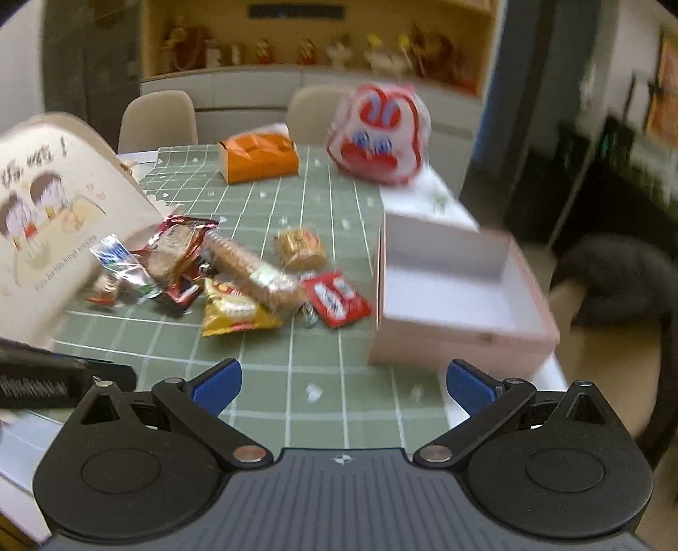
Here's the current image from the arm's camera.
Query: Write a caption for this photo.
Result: A robot gripper hovers over a dining table scattered with wrapped snacks beside an empty bin.
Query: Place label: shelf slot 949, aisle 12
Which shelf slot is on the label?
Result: Slot 949
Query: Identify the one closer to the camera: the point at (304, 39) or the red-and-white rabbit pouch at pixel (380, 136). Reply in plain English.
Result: The red-and-white rabbit pouch at pixel (380, 136), by the look of it.
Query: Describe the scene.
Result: A black robotic gripper reaches over a table in a home-like room. Packaged snacks, an empty bin, an orange packet and a red-and-white character pouch sit on the table. Chairs and a cabinet with small ornaments are behind it.
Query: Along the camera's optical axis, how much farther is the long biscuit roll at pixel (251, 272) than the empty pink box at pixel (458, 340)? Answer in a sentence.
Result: That's about 4.8 cm.
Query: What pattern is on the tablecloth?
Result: It has a grid of thin white lines on a green background.
